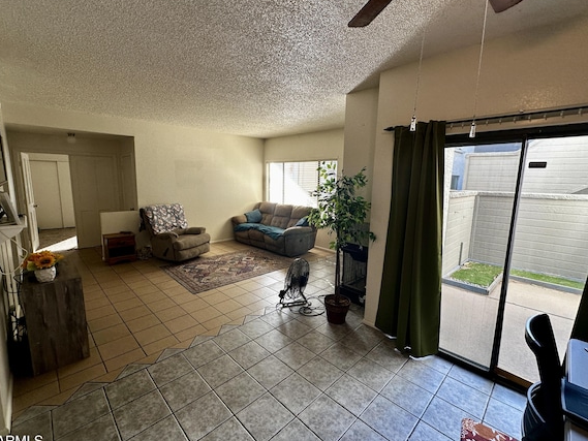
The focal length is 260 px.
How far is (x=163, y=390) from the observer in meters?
1.93

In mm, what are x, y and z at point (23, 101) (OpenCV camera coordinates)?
(-3932, -1727, 3651)

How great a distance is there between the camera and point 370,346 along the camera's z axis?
2.52 meters

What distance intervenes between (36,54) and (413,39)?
319 cm

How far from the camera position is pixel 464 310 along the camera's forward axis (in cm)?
248

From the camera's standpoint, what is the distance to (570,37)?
1.60 metres

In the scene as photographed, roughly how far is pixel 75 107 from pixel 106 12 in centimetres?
321

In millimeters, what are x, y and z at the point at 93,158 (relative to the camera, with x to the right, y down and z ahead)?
(-4346, -1348, 5494)

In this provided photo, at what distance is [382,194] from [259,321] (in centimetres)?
191

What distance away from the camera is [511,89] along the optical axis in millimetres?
1818

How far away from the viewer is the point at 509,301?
224 centimetres

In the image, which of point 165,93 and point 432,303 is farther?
point 165,93

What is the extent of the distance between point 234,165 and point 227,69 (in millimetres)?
3986

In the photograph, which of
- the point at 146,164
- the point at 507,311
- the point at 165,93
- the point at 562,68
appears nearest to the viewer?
the point at 562,68

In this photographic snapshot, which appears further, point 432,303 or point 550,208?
point 432,303

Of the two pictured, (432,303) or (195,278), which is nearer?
(432,303)

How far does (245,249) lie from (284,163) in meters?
2.43

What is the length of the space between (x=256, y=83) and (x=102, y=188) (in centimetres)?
491

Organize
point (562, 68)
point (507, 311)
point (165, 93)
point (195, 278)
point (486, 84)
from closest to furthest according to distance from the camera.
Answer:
1. point (562, 68)
2. point (486, 84)
3. point (507, 311)
4. point (165, 93)
5. point (195, 278)

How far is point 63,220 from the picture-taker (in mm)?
7591

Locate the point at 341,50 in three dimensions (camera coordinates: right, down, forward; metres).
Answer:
(0.39, -1.40, 2.09)

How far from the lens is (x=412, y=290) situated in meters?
2.29

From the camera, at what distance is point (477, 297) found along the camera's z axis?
2.38 metres
